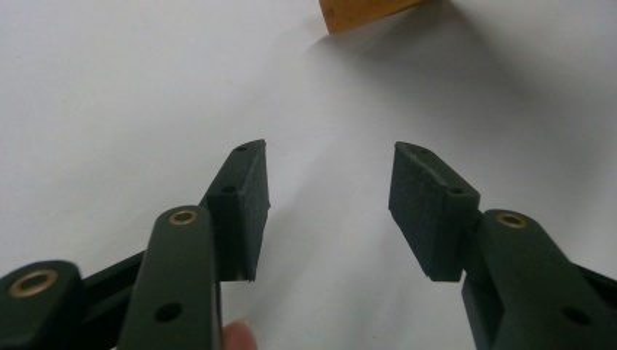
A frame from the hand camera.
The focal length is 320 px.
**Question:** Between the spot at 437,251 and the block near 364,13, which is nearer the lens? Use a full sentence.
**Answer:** Of the spot at 437,251 and the block near 364,13, the one nearer the lens is the spot at 437,251.

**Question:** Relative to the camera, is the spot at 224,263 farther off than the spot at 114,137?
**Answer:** No.

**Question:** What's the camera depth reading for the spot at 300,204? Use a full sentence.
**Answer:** The distance between the camera and the spot at 300,204 comes out to 13.7 cm.

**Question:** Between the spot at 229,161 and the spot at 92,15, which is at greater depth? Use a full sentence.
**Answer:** Looking at the spot at 229,161 and the spot at 92,15, the one further back is the spot at 92,15.

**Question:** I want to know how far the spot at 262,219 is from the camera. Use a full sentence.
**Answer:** Relative to the camera, the spot at 262,219 sits at a depth of 10.1 cm.

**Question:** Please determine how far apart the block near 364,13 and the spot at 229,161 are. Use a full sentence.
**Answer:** The straight-line distance between the block near 364,13 and the spot at 229,161 is 13.0 cm.

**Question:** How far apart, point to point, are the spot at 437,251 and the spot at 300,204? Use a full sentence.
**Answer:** The distance of the spot at 437,251 from the spot at 300,204 is about 6.9 cm.

